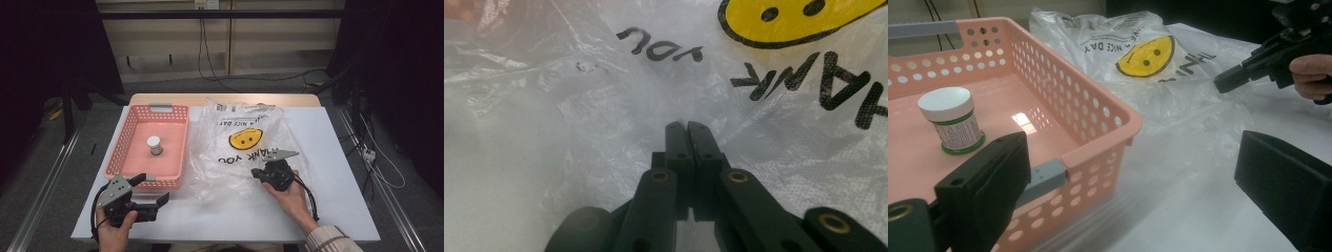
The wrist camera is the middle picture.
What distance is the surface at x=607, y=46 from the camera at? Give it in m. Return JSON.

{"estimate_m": 0.179}

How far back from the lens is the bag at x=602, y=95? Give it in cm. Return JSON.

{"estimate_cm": 15.8}

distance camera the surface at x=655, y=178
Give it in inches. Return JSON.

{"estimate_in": 2.8}

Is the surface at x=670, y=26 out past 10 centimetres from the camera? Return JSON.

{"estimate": true}

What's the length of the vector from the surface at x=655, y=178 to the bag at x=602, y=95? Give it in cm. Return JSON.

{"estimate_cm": 10.3}

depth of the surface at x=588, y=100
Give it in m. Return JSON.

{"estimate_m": 0.157}

